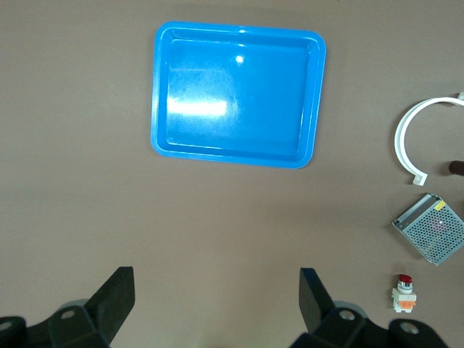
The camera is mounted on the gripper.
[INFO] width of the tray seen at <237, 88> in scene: 33.2 cm
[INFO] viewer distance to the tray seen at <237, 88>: 58.1 cm
